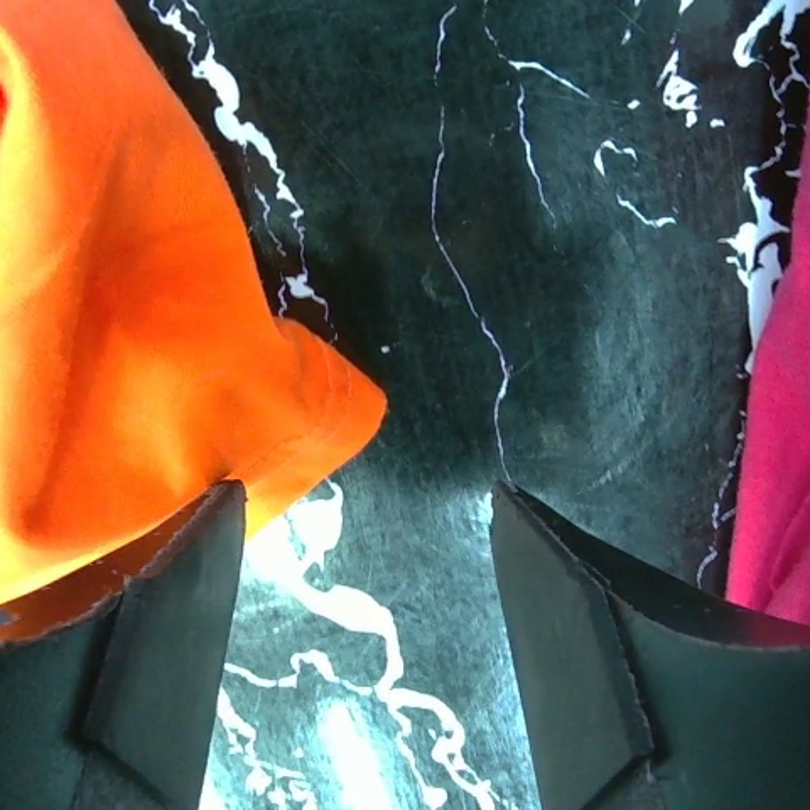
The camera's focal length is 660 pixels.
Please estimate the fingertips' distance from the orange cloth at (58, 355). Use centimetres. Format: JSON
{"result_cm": 6.9}
